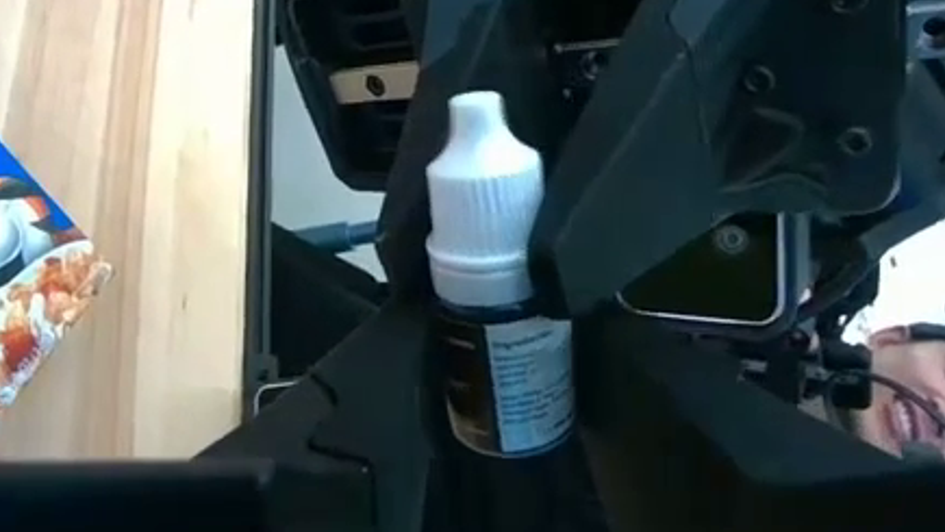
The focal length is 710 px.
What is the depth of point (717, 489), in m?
0.062
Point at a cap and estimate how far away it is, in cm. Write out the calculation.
Location: (487, 168)
Edges: (484, 92), (484, 305)
Apparent span = 305 − 92 = 213 px
True span ≈ 2.6 cm
Depth = focal length × true span ÷ apparent span = 710 × 2.6 ÷ 213 = 8.7 cm
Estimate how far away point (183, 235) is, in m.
0.346
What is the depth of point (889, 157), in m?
0.118
